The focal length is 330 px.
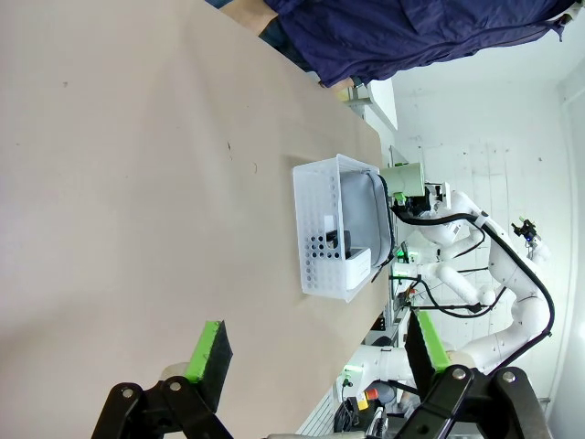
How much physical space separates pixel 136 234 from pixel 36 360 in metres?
0.13

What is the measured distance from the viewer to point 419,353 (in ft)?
0.39

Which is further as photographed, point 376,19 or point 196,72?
point 376,19

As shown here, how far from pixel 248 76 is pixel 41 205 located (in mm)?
304

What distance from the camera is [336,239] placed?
1.562ft

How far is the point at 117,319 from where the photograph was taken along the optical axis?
0.715 feet

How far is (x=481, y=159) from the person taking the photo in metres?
3.10

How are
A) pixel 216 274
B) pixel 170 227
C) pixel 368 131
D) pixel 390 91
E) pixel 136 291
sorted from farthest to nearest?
pixel 390 91, pixel 368 131, pixel 216 274, pixel 170 227, pixel 136 291

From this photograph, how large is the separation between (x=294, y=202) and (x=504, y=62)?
10.714 ft

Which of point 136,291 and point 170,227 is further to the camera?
point 170,227

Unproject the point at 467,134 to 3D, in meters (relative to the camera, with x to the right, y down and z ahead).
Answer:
(1.811, -1.098, 3.123)

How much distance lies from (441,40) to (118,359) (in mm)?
595

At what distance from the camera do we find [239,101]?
0.37 m

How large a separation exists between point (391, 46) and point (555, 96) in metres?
3.57

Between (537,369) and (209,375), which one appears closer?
(209,375)

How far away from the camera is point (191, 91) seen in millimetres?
294

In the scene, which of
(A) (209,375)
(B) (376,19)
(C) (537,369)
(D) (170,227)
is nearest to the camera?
(A) (209,375)

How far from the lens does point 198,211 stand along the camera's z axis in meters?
0.31

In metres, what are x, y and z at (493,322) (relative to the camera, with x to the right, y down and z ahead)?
(2.148, 0.945, 3.144)

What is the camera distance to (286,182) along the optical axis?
1.540ft

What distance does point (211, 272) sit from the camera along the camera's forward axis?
0.32 metres

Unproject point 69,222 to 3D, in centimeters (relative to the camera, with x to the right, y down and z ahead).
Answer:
(-15.5, -1.0, 18.6)

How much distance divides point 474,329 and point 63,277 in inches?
152.55
